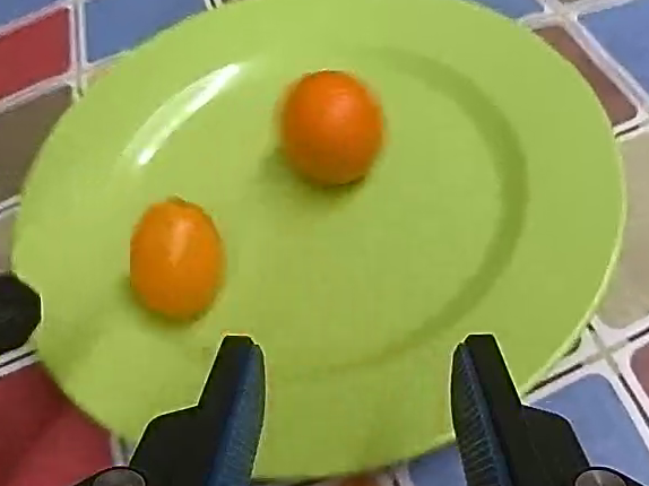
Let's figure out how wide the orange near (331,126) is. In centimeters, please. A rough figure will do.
Around 3 centimeters across.
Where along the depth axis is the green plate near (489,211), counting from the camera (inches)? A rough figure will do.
About 9 inches from the camera.
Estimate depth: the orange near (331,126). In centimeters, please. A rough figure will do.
It's roughly 23 centimeters from the lens.
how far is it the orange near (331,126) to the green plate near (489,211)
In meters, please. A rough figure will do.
Around 0.06 meters.
